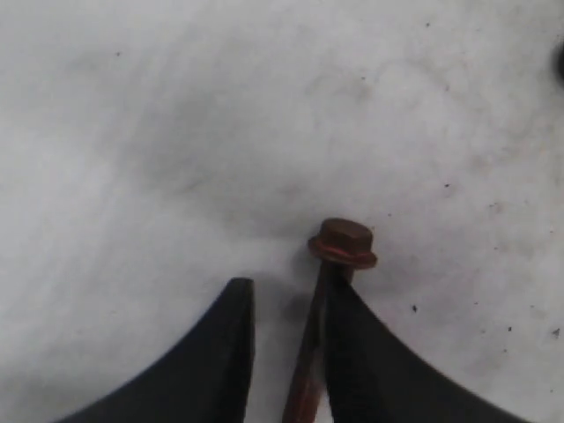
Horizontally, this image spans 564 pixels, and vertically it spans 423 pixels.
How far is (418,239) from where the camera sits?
0.142 m

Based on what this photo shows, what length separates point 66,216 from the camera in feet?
0.371

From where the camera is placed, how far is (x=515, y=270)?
0.155 metres

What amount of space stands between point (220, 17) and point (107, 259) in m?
0.071

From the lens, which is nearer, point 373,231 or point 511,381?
point 373,231

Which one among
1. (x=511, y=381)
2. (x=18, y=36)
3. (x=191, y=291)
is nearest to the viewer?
(x=18, y=36)

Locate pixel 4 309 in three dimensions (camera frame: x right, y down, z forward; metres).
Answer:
(-0.072, 0.030, 0.114)

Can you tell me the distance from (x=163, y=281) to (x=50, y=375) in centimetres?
3.9

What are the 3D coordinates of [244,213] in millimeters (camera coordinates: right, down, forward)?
(-11, 6, 125)

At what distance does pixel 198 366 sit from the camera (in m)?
0.075

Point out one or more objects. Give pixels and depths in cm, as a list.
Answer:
- bolt (341, 242): 12.2 cm

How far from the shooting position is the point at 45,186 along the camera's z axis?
11.1 centimetres

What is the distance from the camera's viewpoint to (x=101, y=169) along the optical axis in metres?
0.113

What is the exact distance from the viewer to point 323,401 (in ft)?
0.473

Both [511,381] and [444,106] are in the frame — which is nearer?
[444,106]

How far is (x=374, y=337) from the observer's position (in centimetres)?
8.4

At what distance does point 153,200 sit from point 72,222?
0.021m

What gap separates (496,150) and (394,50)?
1.93 inches
